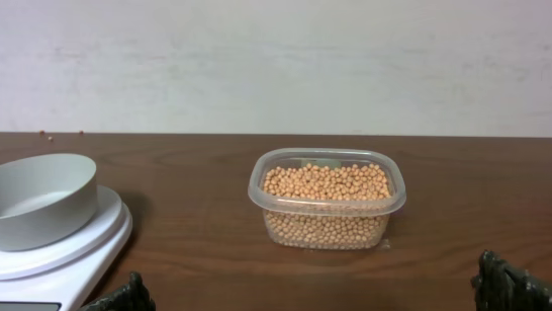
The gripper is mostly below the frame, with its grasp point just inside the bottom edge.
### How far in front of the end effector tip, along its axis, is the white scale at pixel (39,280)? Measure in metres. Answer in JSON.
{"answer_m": 0.15}

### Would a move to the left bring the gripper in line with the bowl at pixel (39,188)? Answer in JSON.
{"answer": true}

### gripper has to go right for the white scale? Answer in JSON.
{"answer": false}

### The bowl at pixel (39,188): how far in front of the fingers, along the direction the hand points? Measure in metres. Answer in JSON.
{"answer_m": 0.25}

